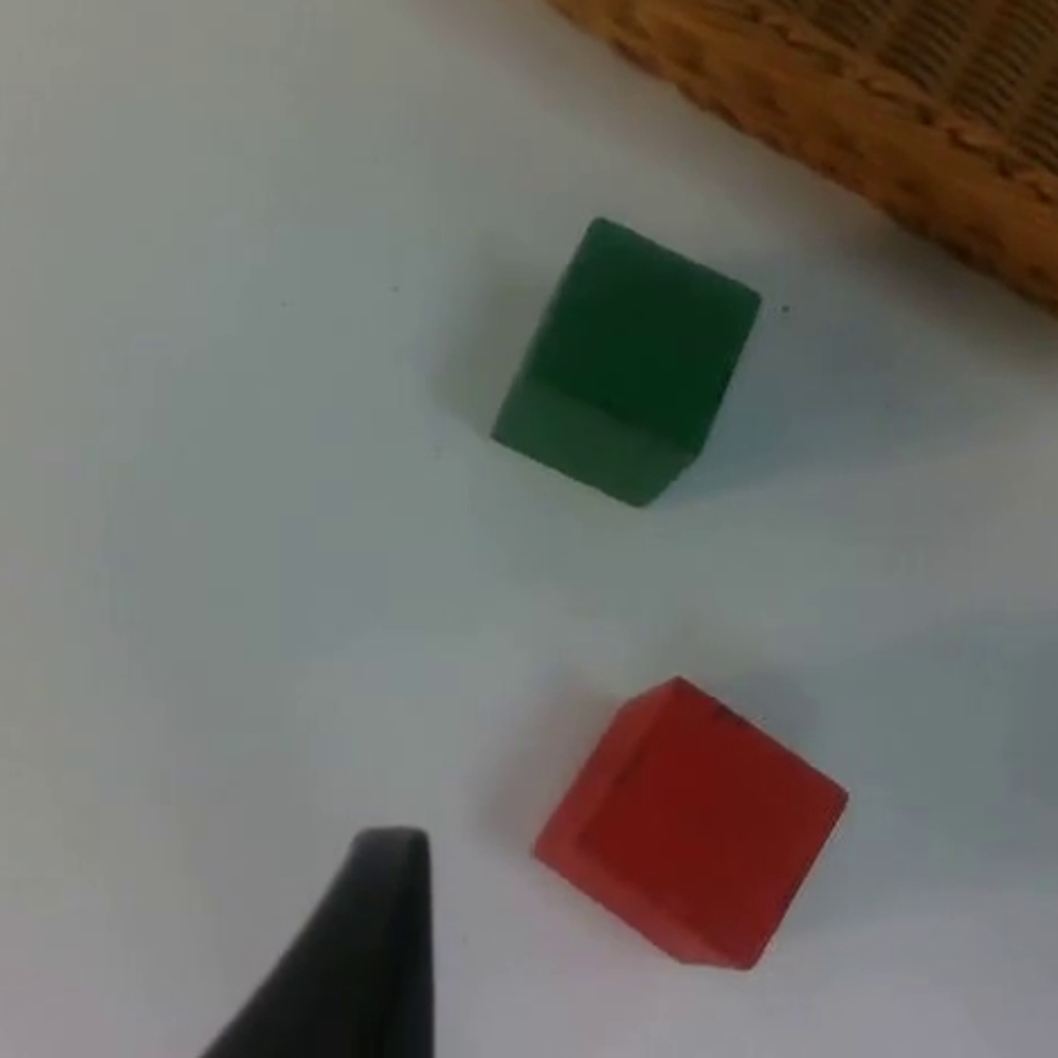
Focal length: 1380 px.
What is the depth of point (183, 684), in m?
0.35
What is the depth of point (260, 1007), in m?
0.09
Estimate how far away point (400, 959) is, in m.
0.09
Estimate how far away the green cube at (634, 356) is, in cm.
37.0
